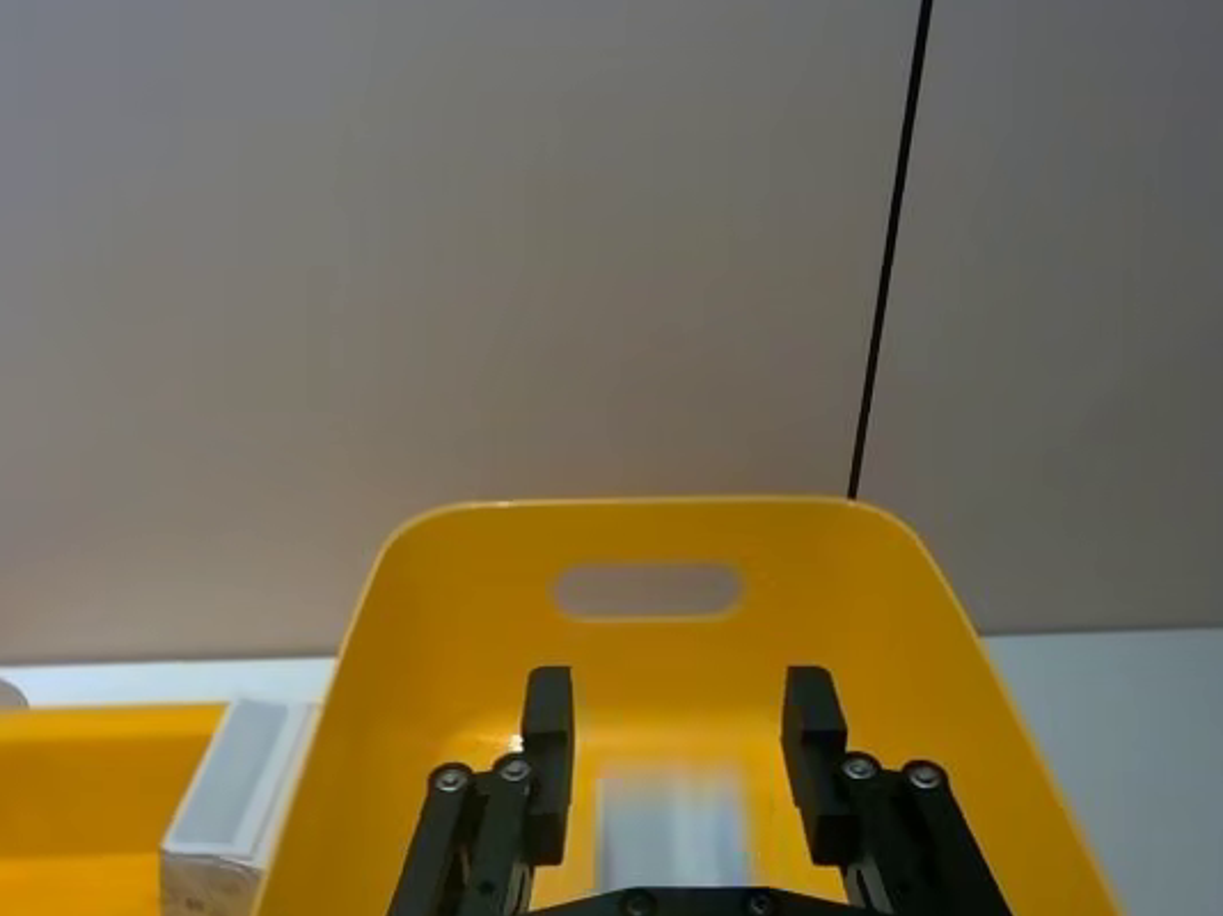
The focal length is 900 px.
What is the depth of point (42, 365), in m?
0.366
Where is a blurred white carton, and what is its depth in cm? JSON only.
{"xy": [669, 823], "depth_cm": 37.5}
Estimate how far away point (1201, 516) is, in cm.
42.5
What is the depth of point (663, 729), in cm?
40.9
